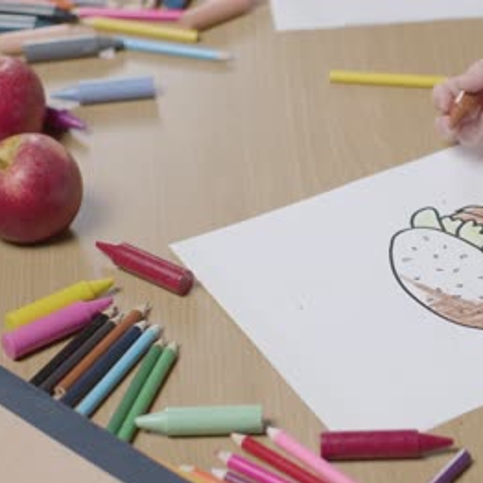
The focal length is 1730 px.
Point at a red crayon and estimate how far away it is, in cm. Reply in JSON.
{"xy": [380, 445], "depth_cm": 82.6}
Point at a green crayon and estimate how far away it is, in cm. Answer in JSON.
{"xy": [205, 421], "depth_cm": 83.7}
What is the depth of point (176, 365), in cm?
87.5
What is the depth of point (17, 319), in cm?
89.3
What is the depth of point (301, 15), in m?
1.144
